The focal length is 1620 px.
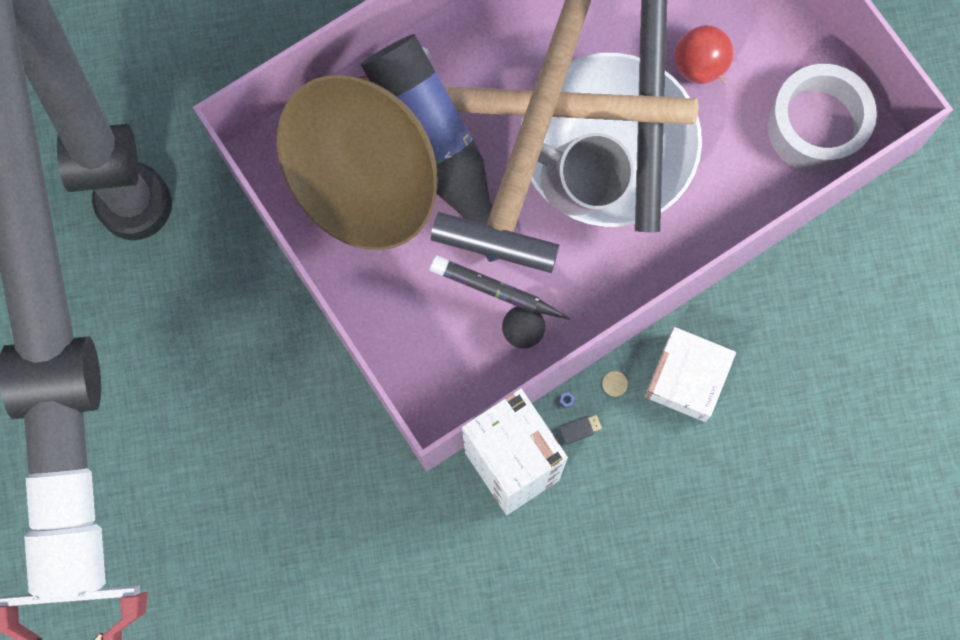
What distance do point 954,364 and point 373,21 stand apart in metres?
0.668

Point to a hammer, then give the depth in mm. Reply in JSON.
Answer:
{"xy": [522, 163], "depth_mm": 1462}

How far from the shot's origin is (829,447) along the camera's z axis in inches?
62.76

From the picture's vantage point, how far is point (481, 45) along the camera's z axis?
5.509 ft

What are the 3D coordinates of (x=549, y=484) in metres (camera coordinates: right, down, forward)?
(0.067, 0.158, 1.560)

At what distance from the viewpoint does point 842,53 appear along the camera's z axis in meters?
1.674

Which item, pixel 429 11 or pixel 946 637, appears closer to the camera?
pixel 946 637

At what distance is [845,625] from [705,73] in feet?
1.830

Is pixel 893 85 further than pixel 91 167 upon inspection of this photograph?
Yes

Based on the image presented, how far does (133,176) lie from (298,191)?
17.6cm

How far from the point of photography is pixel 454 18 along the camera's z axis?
1.686m

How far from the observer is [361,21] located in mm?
1591

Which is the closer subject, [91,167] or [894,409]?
[91,167]

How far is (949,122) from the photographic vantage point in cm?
166.1

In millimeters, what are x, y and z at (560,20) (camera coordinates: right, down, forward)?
(78, -290, 1575)

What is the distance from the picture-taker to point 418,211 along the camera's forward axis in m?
1.561

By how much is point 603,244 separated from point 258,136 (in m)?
0.369

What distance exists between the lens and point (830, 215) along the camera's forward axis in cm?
164.2

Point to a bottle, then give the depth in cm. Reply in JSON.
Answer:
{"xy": [439, 124], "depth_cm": 155.2}
